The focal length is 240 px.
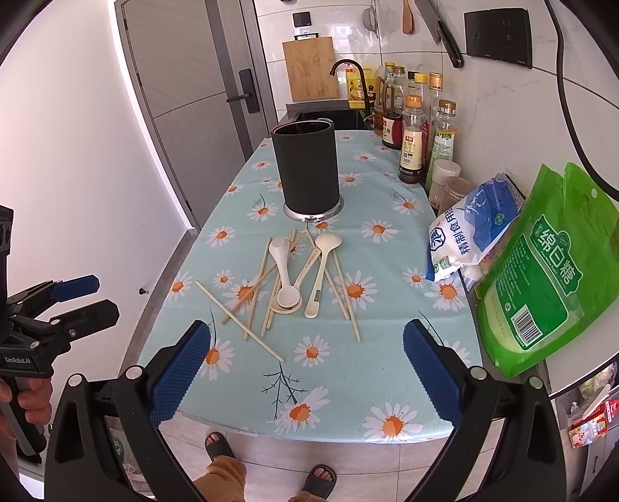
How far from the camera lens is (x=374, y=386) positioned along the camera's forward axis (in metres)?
0.23

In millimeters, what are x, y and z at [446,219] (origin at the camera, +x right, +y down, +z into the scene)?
(204, -48, 317)

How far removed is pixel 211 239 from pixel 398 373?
39.1cm

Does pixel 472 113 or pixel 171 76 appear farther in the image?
pixel 171 76

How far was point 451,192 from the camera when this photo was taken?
32.7cm

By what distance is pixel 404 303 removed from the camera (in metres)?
0.29

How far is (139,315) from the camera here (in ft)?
4.28

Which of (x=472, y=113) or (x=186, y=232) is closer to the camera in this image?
(x=472, y=113)

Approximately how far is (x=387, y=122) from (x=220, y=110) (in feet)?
3.54

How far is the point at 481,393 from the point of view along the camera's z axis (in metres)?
0.05

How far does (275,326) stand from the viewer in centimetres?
29.6

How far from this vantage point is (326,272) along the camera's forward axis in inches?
13.57

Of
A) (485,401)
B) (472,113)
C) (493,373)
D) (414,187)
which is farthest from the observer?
(414,187)

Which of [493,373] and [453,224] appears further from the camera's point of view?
[453,224]

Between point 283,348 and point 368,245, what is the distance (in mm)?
206

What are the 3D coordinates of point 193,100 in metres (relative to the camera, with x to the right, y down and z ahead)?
(-0.700, -0.928, 1.139)

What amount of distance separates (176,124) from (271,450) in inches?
75.86

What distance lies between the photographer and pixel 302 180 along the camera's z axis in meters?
0.39

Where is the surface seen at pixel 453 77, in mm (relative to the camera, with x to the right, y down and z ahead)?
(291, -353, 326)

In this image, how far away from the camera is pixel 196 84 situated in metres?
1.06

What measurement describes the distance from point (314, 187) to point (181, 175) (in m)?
1.55

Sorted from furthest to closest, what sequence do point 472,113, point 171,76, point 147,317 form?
point 147,317 > point 171,76 > point 472,113

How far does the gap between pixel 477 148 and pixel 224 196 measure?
554mm
